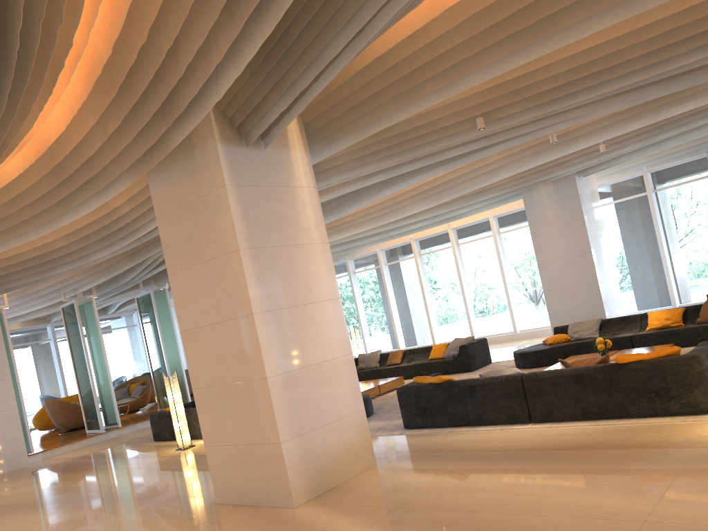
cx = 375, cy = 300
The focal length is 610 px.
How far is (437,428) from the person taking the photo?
25.7ft

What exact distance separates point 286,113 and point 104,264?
27.4 ft

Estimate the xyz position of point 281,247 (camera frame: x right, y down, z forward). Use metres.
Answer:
(-0.95, -0.55, 6.22)

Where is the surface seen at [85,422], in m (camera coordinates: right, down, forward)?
(-7.09, 2.97, 15.00)

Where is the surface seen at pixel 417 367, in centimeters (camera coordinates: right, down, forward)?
(92, 143, 1321)

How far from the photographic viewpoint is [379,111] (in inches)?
247

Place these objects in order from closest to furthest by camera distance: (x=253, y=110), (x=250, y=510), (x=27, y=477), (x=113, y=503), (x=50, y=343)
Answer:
(x=253, y=110)
(x=250, y=510)
(x=113, y=503)
(x=27, y=477)
(x=50, y=343)

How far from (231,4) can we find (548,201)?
34.6 feet

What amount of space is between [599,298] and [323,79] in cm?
969

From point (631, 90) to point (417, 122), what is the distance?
103 inches

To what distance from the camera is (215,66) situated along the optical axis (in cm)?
433

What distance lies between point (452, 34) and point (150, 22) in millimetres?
2514

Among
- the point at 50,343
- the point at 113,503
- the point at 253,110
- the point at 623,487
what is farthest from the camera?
the point at 50,343

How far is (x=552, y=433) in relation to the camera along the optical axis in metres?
6.47

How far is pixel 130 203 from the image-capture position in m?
8.49

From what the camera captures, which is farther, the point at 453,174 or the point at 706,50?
the point at 453,174

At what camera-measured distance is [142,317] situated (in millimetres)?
16542

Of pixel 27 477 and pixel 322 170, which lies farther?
pixel 27 477

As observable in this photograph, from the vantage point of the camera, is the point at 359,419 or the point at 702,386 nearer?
the point at 702,386

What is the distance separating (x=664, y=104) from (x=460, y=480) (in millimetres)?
6518

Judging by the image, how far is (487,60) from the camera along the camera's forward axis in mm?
5417

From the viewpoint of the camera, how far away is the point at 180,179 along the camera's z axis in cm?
624

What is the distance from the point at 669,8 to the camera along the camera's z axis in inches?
231
